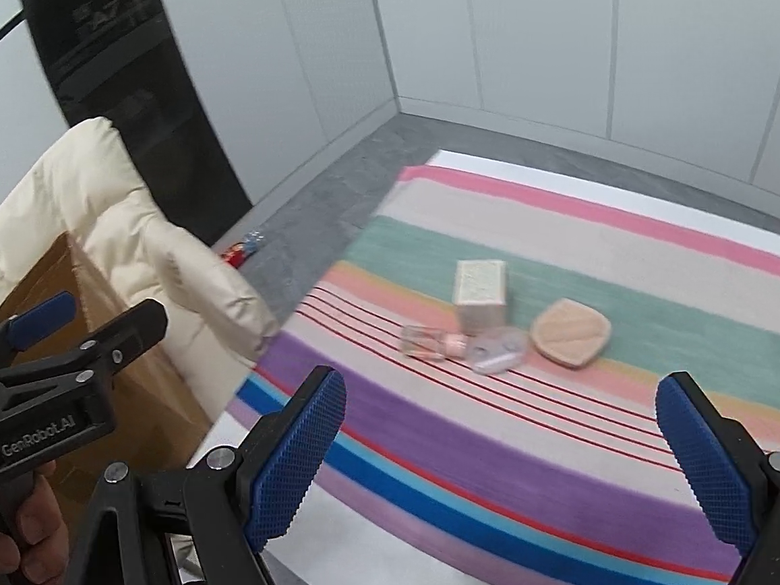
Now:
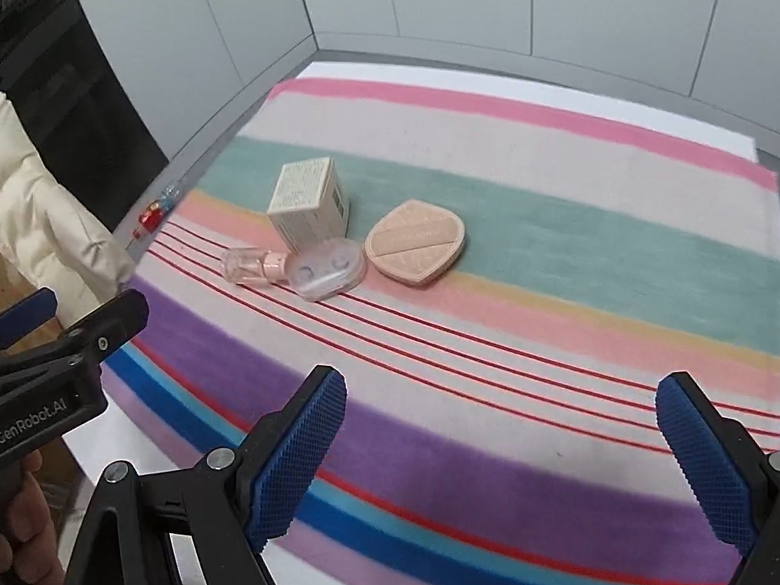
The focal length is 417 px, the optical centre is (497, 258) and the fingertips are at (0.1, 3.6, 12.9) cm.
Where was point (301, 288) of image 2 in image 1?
[477, 364]
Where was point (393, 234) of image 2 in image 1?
[555, 327]
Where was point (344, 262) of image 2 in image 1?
[515, 346]
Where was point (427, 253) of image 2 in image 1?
[583, 344]
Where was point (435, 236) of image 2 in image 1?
[588, 331]
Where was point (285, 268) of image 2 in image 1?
[465, 349]
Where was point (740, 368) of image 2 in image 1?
out of view
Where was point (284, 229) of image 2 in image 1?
[466, 317]
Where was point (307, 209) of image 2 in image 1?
[491, 304]
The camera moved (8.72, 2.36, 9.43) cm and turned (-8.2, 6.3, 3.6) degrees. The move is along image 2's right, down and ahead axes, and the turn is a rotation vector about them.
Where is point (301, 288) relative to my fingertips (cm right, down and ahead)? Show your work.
In image 1: (477, 364)
Lens distortion: too large to triangulate
Depth: about 27.3 cm
Right of the camera: about -14.0 cm
Down from the camera: about 2.1 cm
Offset = (right, down, depth) - fingertips = (-14.0, 2.1, 27.3) - (0.1, 3.6, 12.9) = (-14.1, -1.5, 14.4) cm
Between the fingers? no
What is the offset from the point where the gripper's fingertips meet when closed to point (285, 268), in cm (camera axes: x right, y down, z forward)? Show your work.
In image 1: (465, 349)
Lens distortion: too large to triangulate
Depth: about 27.5 cm
Right of the camera: about -15.4 cm
Down from the camera: about 0.7 cm
Offset = (right, down, depth) - fingertips = (-15.4, 0.7, 27.5) - (0.1, 3.6, 12.9) = (-15.5, -2.9, 14.6) cm
Between the fingers? no
